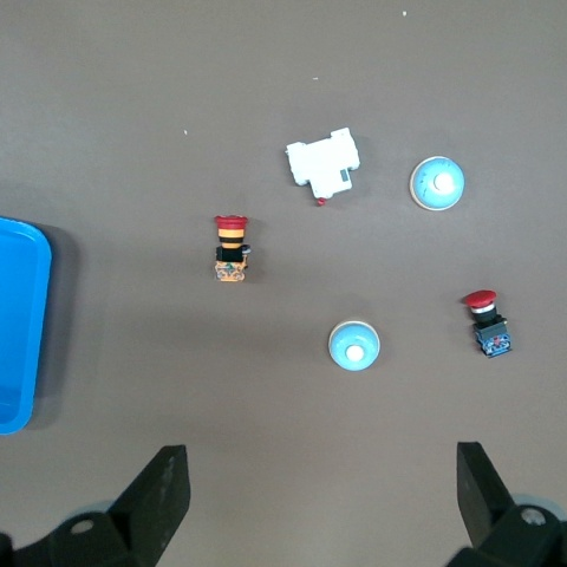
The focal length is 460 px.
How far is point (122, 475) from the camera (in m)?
0.598
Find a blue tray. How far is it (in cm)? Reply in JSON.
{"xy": [10, 248], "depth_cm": 55.2}
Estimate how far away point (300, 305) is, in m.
0.575
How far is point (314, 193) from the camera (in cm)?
52.4
